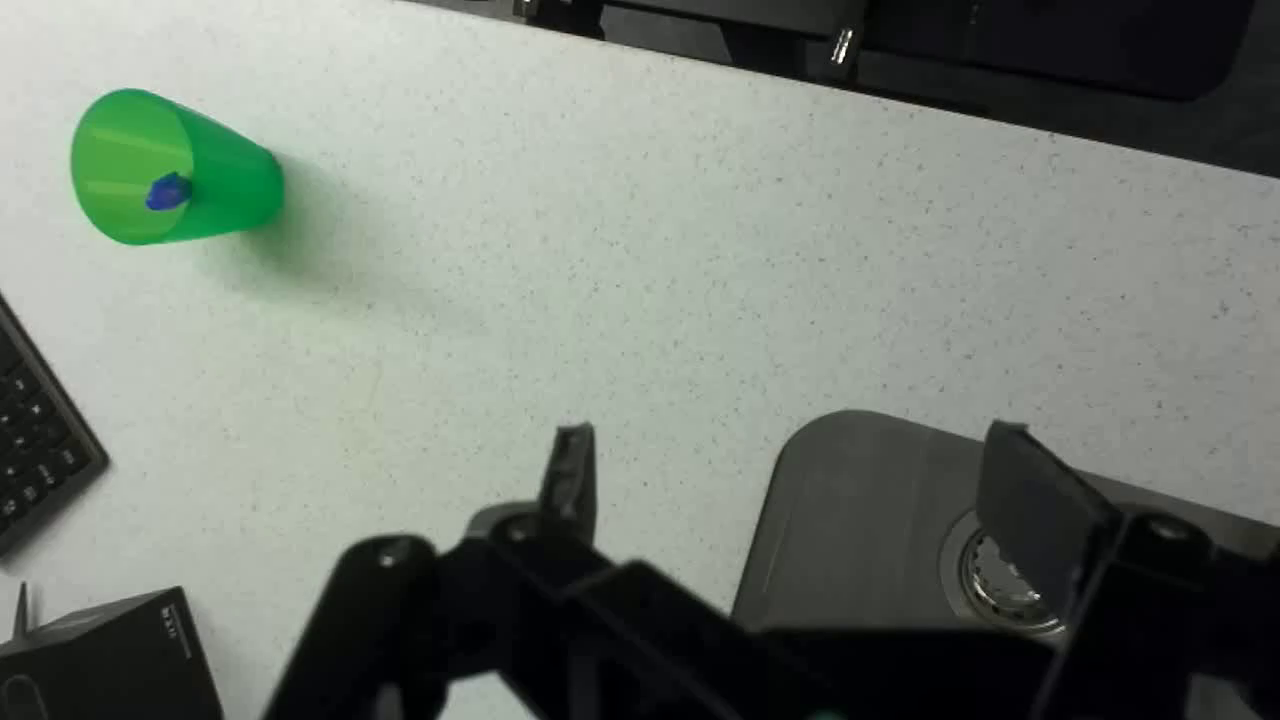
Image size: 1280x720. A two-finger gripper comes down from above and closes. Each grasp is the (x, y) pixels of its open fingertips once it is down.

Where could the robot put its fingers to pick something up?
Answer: [[176, 256], [182, 90]]

